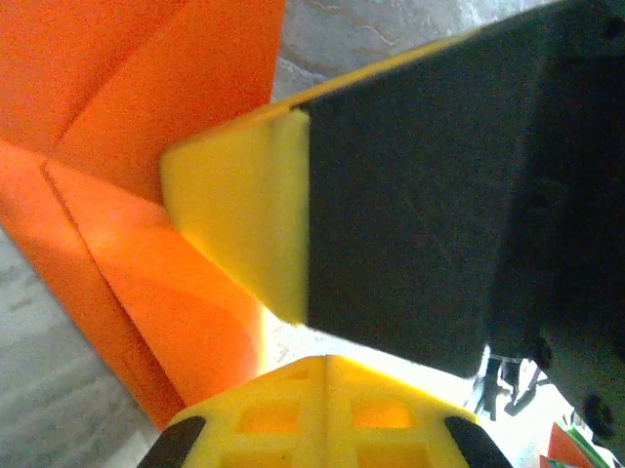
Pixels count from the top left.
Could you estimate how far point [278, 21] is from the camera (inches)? 3.8 inches
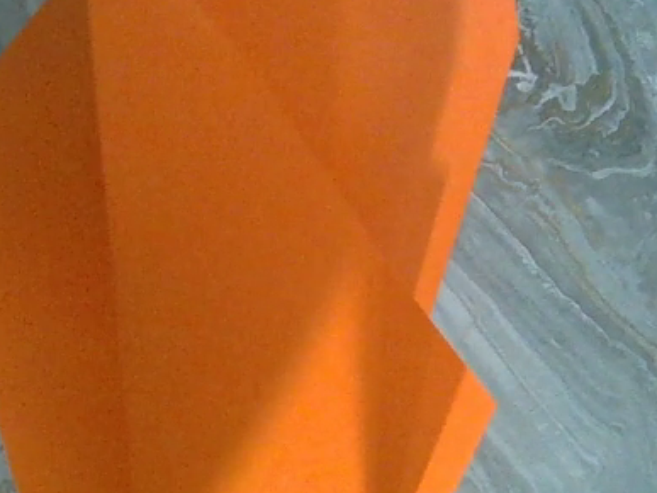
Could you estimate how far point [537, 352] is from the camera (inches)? 5.5 inches
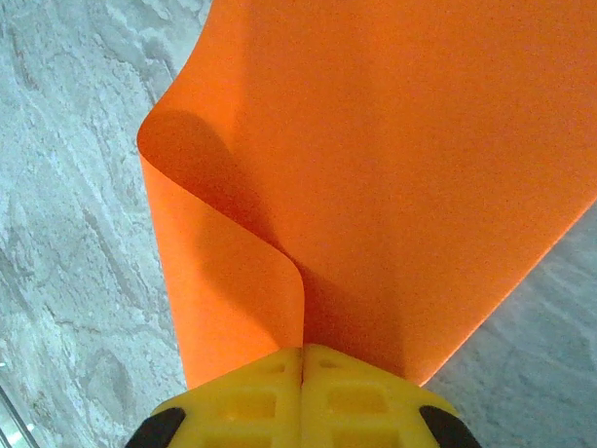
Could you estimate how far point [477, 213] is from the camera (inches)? 2.8 inches
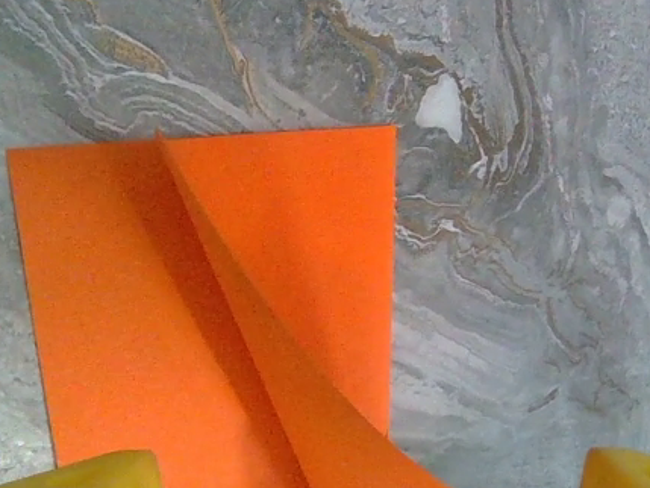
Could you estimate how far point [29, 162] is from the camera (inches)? 4.4 inches
